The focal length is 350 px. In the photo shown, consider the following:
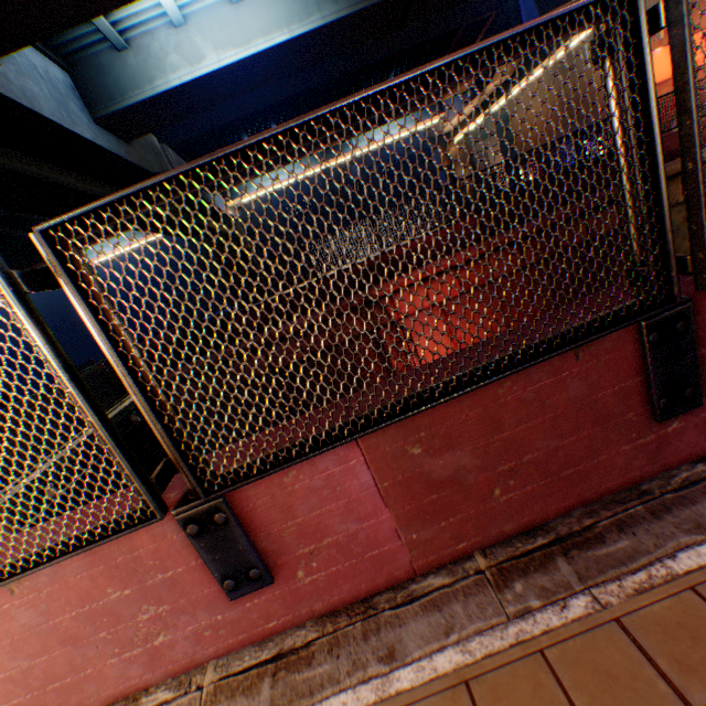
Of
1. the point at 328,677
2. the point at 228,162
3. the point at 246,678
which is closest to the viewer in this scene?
the point at 228,162

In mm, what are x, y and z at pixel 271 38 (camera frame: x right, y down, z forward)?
(-2387, -9270, 10391)

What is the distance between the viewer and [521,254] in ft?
40.4

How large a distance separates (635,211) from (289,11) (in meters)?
13.2

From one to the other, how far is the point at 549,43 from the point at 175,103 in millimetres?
13688

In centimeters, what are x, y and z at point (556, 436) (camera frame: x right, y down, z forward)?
(107, 44, 185)

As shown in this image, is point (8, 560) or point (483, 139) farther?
point (483, 139)

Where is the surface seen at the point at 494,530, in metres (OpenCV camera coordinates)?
(0.79, 0.99, 1.97)

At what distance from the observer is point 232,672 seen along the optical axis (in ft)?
6.18

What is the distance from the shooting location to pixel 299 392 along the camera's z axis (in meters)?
12.8

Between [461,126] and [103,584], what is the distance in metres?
33.4

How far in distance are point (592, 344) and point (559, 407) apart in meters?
0.35

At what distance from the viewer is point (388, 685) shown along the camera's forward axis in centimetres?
160

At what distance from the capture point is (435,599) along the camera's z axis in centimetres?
183

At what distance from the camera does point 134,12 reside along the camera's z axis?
30.5 ft

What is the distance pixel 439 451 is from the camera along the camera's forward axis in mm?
1800

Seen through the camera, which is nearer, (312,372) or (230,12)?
(312,372)

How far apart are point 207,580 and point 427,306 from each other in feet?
37.7

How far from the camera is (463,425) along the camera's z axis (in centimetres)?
178

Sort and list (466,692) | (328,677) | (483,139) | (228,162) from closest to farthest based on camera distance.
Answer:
(228,162), (466,692), (328,677), (483,139)

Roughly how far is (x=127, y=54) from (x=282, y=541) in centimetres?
1402

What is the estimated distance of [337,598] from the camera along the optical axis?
1.97 meters

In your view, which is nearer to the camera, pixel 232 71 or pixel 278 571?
pixel 278 571
